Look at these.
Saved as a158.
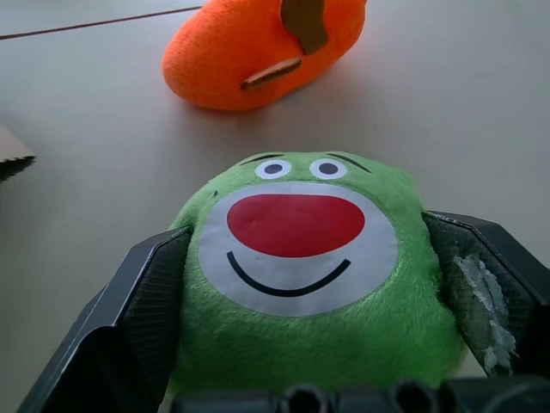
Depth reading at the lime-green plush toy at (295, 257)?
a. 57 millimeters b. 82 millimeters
b
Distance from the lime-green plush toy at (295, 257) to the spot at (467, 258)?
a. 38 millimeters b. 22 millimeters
a
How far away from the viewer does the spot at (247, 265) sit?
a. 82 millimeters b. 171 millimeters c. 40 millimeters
a
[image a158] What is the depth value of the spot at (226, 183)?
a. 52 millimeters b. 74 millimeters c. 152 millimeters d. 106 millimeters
d
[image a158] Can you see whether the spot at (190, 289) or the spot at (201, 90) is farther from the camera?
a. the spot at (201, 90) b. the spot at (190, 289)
a
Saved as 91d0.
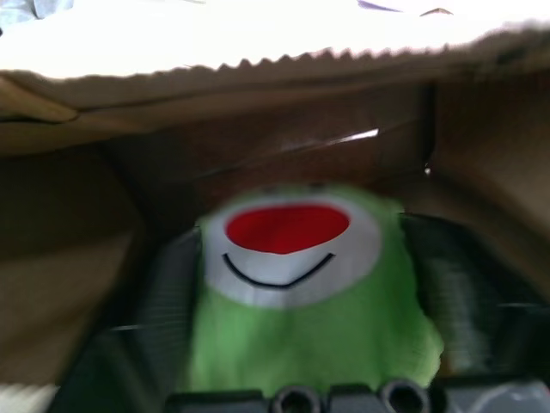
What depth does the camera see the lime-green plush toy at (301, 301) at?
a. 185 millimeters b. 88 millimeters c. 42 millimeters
b
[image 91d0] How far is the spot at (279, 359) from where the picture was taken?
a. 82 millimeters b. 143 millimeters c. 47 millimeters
a
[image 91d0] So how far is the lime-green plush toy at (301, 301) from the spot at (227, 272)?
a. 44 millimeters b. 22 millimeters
b
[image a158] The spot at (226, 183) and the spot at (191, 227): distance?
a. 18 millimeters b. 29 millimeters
a
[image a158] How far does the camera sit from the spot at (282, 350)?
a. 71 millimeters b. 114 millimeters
a
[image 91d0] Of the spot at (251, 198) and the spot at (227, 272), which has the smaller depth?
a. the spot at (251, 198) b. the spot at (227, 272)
b
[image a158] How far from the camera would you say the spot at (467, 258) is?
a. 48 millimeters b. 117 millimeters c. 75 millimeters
c
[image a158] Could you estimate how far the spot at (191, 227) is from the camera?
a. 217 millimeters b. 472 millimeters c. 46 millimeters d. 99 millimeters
d
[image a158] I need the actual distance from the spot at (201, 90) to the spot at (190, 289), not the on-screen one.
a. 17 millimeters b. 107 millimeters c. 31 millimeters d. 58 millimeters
b
